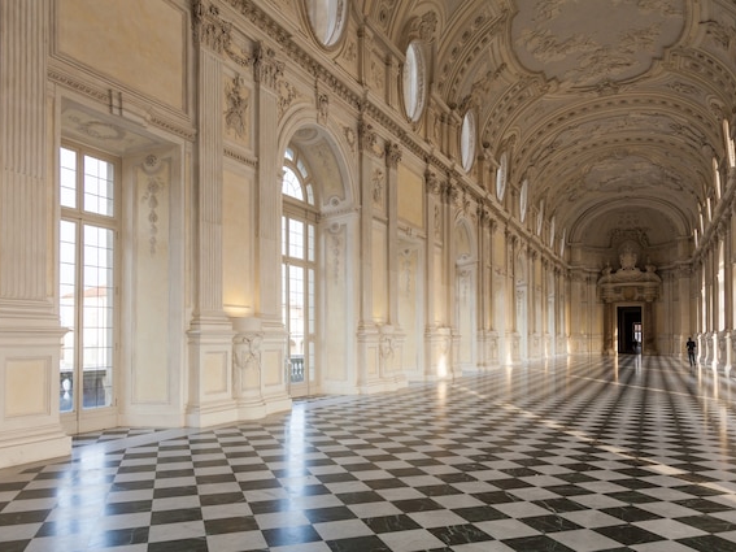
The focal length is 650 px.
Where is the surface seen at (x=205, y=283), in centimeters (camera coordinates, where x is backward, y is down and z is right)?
(-935, 11, -232)

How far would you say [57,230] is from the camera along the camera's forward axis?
7155 mm

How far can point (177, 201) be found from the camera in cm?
924

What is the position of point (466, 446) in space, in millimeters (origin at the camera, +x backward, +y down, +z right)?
(-7524, 1963, 1139)

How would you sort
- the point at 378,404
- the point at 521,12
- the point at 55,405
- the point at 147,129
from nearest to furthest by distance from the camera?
the point at 55,405
the point at 147,129
the point at 378,404
the point at 521,12

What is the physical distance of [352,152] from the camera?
1409 cm

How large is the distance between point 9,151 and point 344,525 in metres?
5.01

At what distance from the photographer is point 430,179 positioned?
18.3 metres

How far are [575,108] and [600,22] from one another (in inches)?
300

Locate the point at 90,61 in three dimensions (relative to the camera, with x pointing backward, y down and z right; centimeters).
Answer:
(-774, -254, -329)

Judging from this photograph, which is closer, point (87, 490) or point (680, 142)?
point (87, 490)

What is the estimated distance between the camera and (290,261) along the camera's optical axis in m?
13.1

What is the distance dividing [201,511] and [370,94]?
37.2ft

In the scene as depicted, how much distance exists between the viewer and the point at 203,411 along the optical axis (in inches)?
354

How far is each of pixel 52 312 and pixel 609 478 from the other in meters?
5.77

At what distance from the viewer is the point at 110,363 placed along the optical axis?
9.14 meters

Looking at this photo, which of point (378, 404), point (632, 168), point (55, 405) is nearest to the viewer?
point (55, 405)

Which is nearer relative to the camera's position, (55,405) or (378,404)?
(55,405)

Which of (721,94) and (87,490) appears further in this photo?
(721,94)

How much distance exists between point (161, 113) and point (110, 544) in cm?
633

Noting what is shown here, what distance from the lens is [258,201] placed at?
1068 centimetres

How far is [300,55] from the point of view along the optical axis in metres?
12.0

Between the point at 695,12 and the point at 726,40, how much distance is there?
1.45 m
